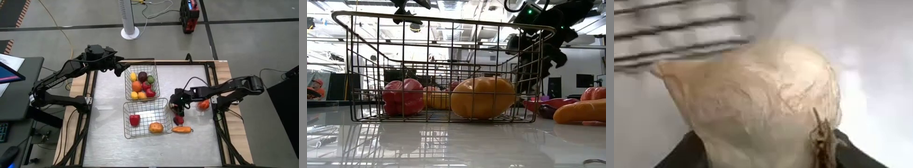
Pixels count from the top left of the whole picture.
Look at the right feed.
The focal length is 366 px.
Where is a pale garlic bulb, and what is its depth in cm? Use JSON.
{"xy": [756, 120], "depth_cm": 9.0}
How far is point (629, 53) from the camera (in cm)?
17.5
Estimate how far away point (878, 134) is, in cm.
15.9
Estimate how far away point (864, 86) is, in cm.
16.5
